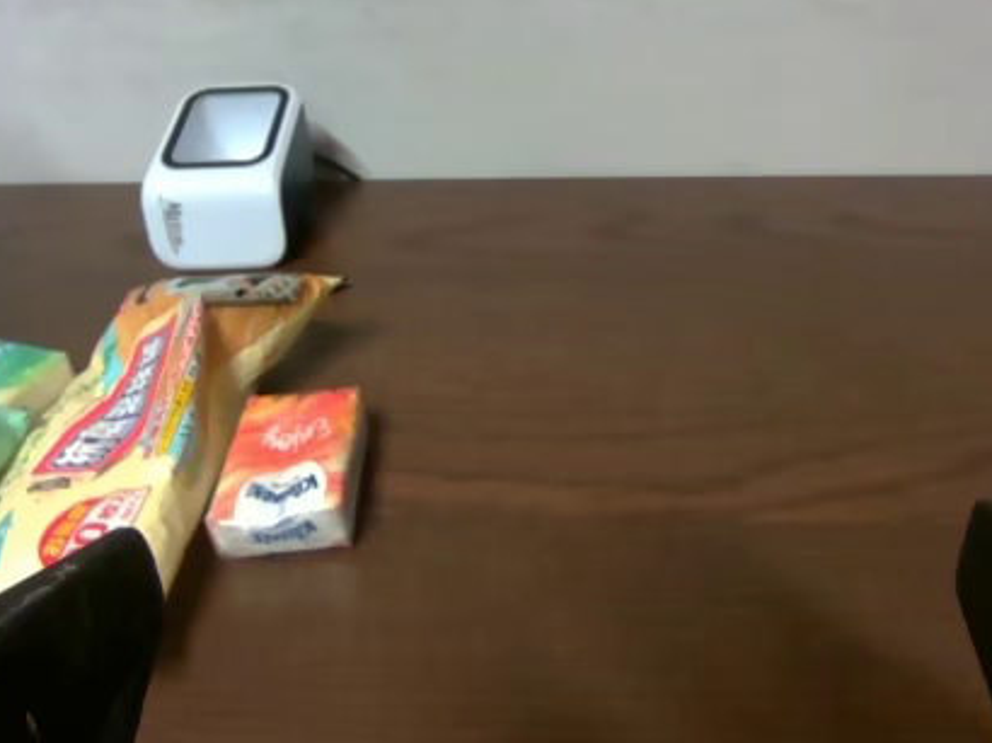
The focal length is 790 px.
Relative to the gripper's fingertips, the closer of the orange box @ (284, 504) and the yellow snack bag @ (117, 463) is the orange box.
Pushing the white barcode scanner to the yellow snack bag @ (117, 463) moves it, in depth from the camera, closer
The sideways direction that takes the gripper away from the white barcode scanner is right.
The answer for where the yellow snack bag @ (117, 463) is vertically in the image relative to the white barcode scanner is down.
